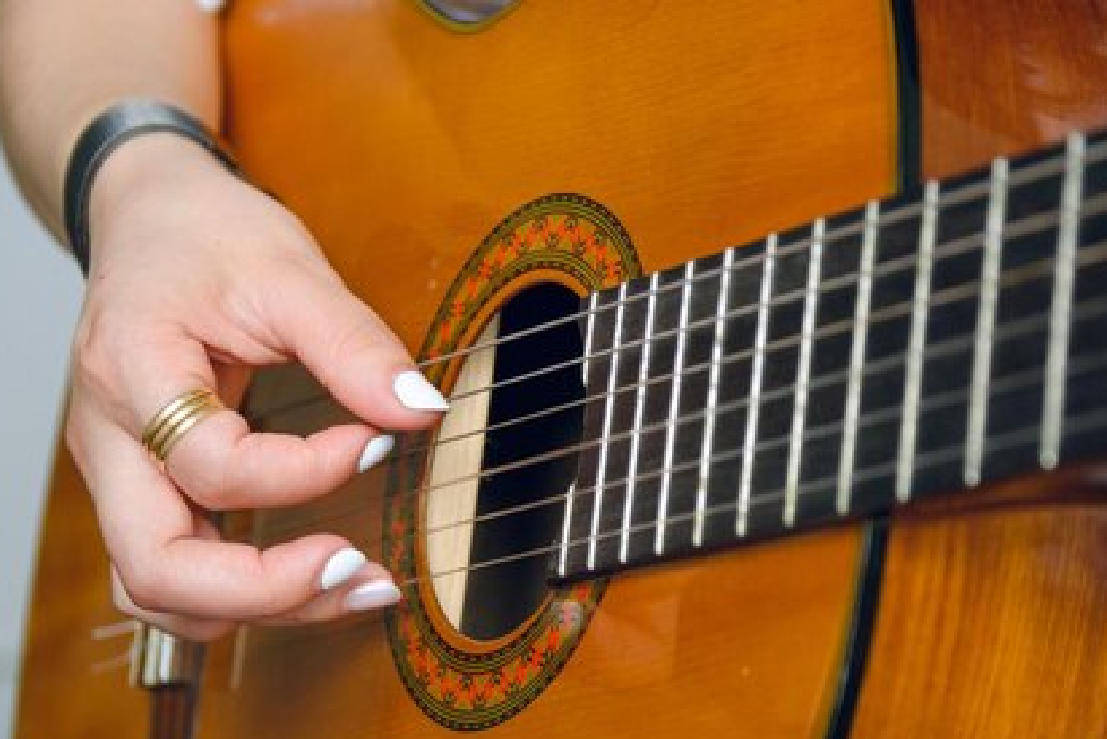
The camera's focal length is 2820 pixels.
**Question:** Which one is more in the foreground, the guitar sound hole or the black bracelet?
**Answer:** the guitar sound hole

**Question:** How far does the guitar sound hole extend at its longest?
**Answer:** 82 millimeters

